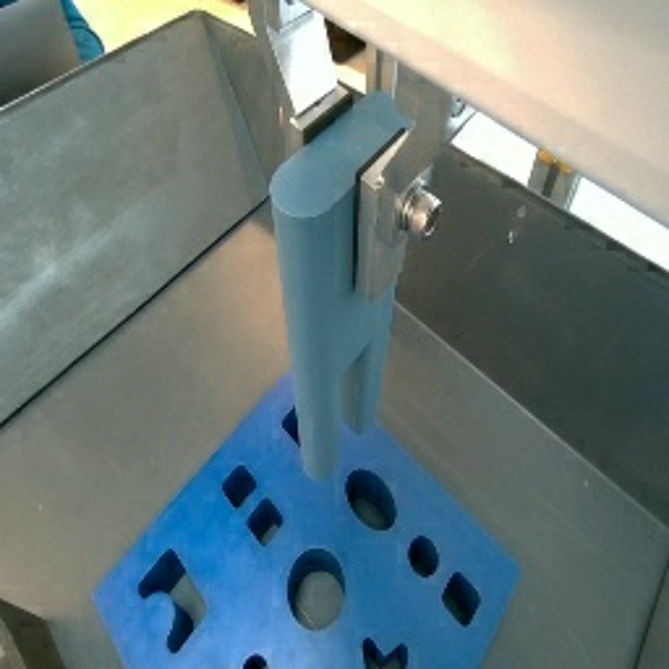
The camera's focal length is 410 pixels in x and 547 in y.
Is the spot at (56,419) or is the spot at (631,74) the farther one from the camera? the spot at (56,419)
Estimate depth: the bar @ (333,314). 5.6in
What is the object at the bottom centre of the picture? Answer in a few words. A blue board with shaped holes
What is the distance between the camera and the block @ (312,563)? 13.1in
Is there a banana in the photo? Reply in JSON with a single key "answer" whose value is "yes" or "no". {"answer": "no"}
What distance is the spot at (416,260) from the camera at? 17.9in
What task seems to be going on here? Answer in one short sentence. A gripper seems to be inserting a two-pronged peg into matching holes.
